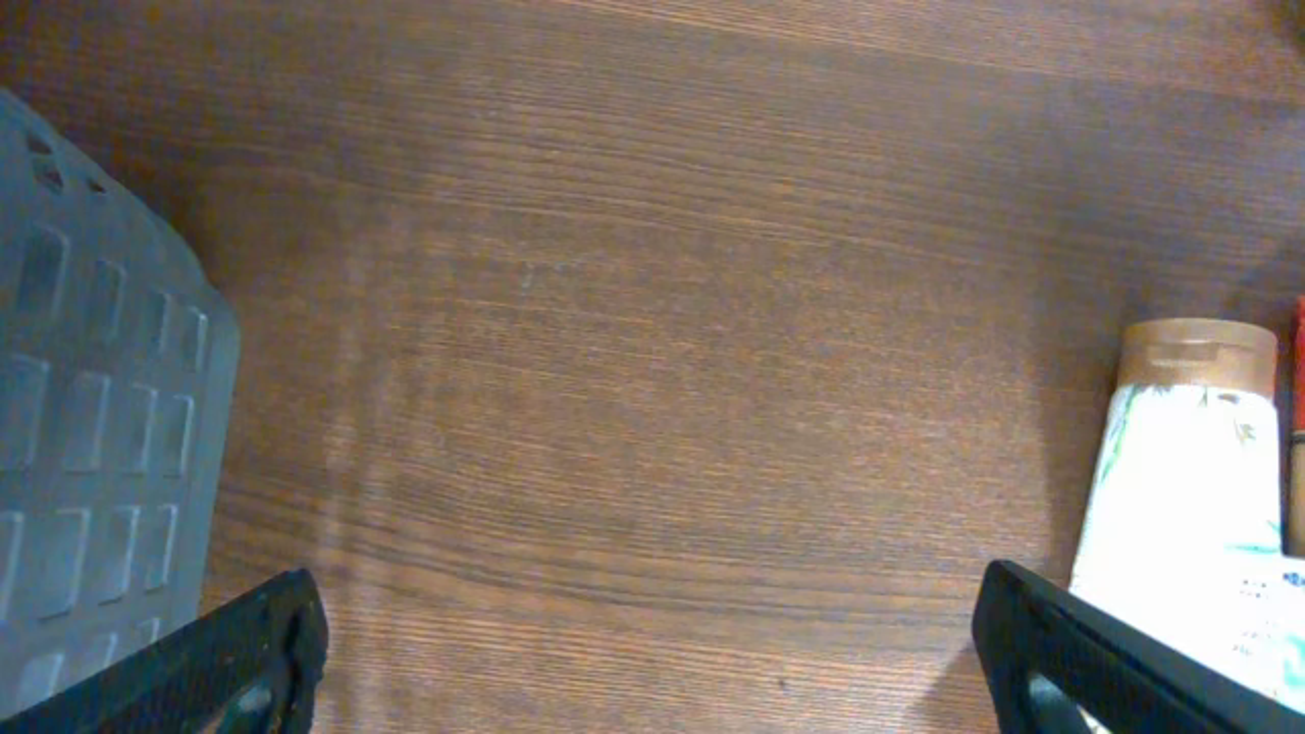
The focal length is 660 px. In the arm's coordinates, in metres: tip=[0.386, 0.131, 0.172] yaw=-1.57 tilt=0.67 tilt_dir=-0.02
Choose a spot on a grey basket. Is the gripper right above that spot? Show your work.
Grey basket: pixel (119, 337)
Spot straight below the gripper: (642, 543)
Offset right in the picture ≈ -0.161 m
Offset up in the picture ≈ 0.063 m
Picture right, in the arm's axes = (cos(yaw), sin(yaw)) = (cos(-1.57), sin(-1.57)) = (0.001, -1.000)
Picture up, in the arm's axes = (-sin(yaw), cos(yaw)) = (1.000, 0.001)
Move = offset right * picture right + offset up * picture up = -0.161 * (0.001, -1.000) + 0.063 * (1.000, 0.001) = (0.063, 0.161) m
Target = tip + move = (0.386, 0.131) + (0.063, 0.161) = (0.449, 0.292) m
Length of the move = sqrt(0.063^2 + 0.161^2) = 0.173 m
Lined up (within 0.02 m)? 0.173 >= 0.02, so no
